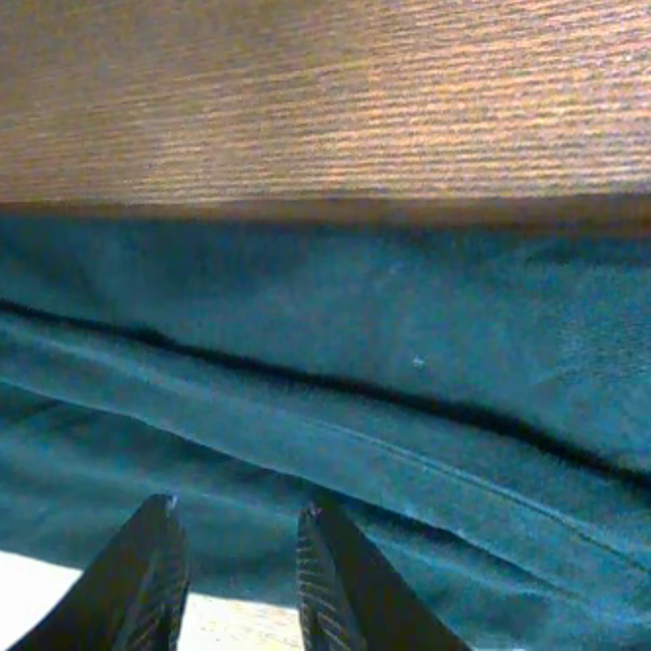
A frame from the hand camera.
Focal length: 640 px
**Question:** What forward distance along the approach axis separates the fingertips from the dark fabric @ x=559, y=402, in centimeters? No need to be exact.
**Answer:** About 7 cm, forward only.

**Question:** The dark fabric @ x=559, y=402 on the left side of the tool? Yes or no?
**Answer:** no

